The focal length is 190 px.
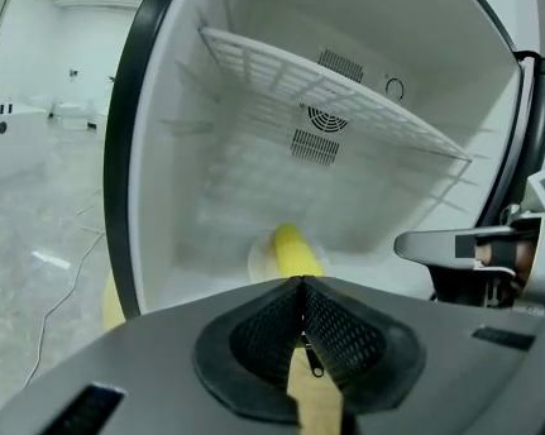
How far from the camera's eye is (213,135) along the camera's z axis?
277mm

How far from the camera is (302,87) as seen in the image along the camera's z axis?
0.600 feet

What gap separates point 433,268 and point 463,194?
159mm

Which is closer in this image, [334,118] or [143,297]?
[143,297]

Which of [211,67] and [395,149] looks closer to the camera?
[211,67]

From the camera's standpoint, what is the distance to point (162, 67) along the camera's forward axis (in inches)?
3.38

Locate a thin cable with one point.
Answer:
(71, 291)

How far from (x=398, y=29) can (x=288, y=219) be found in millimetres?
387

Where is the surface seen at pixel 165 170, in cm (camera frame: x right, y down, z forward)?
(-8.8, -3.6, 14.4)

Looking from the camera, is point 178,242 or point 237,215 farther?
point 237,215

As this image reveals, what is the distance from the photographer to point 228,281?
0.25 meters

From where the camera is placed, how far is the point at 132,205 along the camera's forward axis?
0.12m

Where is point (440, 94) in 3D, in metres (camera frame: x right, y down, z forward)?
(0.303, -0.215, 0.219)

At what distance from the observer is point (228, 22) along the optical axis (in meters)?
0.14

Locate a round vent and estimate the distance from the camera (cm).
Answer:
(326, 119), 28.5 cm

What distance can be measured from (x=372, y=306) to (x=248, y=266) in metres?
0.23

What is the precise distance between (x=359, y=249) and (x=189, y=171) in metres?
0.36

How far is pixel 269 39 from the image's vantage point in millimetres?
225

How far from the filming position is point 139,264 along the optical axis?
0.14m
